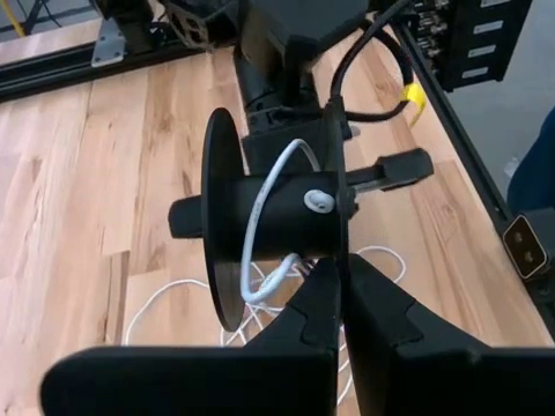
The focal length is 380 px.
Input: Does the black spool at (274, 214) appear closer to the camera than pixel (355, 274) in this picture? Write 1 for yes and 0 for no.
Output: 0
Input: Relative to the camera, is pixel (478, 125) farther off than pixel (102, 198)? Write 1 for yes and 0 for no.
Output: 1
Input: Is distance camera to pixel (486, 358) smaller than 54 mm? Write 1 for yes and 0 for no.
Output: 1
